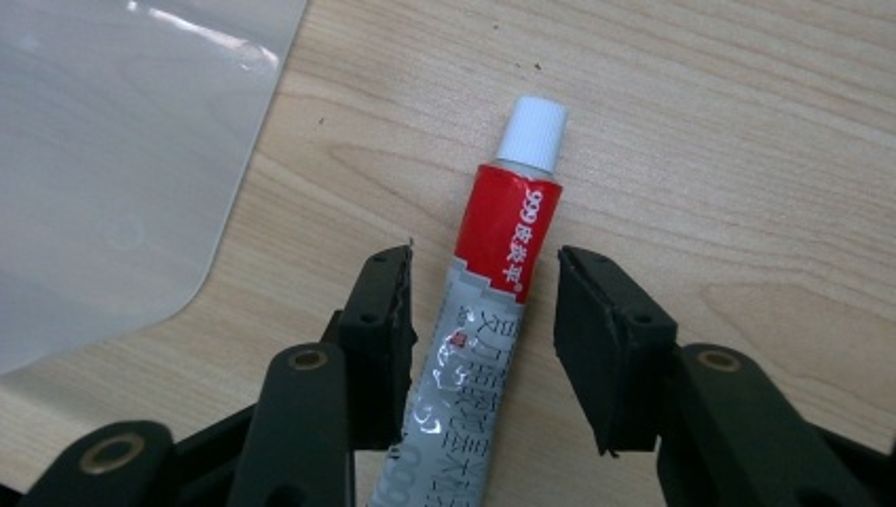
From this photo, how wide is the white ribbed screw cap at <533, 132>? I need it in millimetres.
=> 14
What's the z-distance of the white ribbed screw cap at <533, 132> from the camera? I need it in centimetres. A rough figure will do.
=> 11
